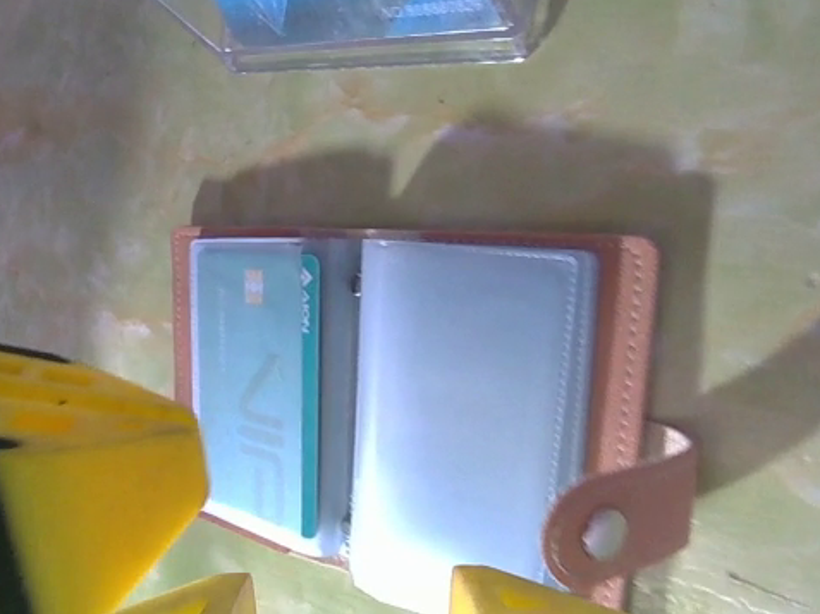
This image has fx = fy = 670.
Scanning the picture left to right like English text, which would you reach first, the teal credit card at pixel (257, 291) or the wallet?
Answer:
The teal credit card.
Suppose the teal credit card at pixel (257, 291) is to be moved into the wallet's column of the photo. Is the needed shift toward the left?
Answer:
No.
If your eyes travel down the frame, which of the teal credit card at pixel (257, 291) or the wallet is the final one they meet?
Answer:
The wallet.
